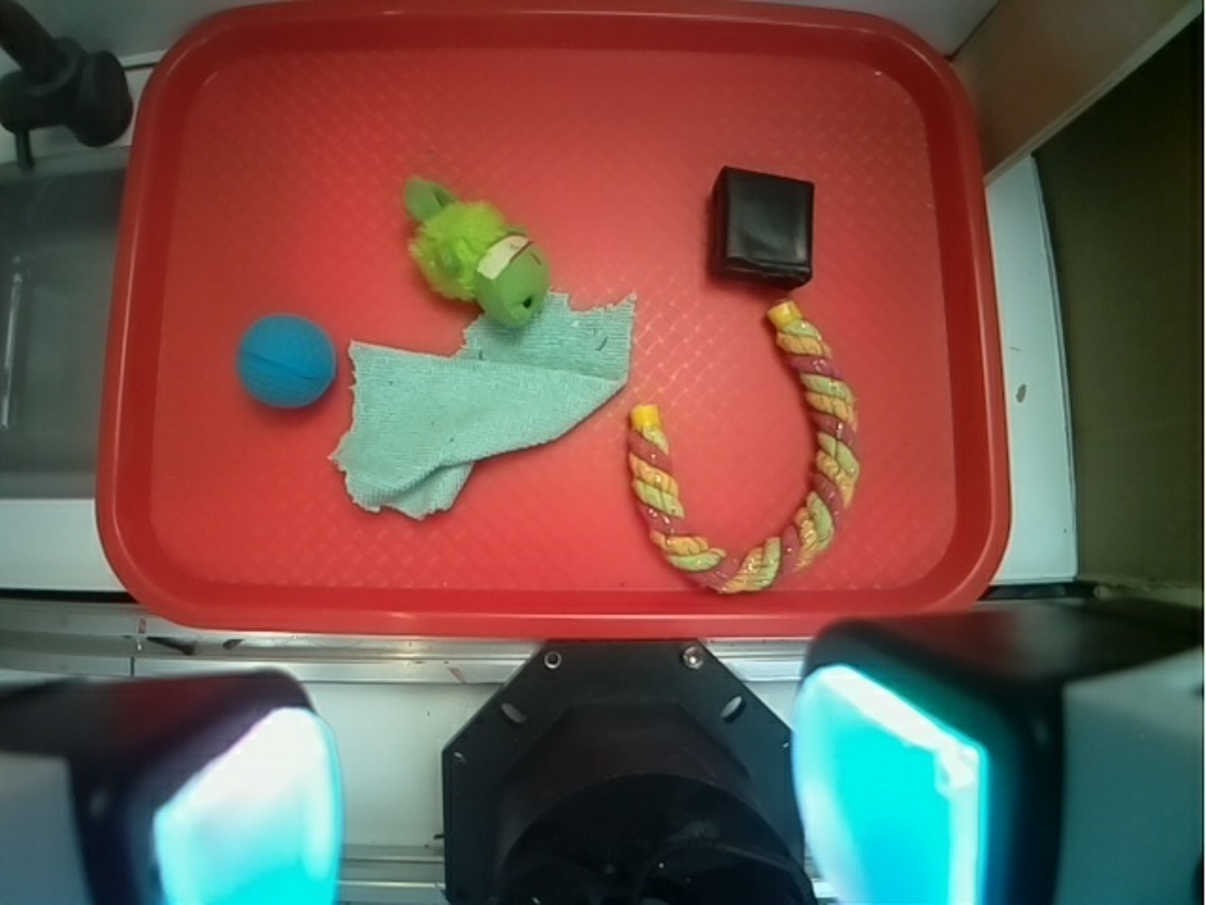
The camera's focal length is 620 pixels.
The real-world width of the black box at column 764, row 225 is close to 43 mm.
The real-world width of the blue ball at column 289, row 361 is close to 39 mm.
Of the green plush toy at column 475, row 255 and the red tray at column 568, row 78, the lower depth value goes to the green plush toy.
In the real scene, the green plush toy at column 475, row 255 and the black box at column 764, row 225 are separated by 123 mm, point to point.
Looking through the camera, the blue ball at column 289, row 361 is about 250 mm away.
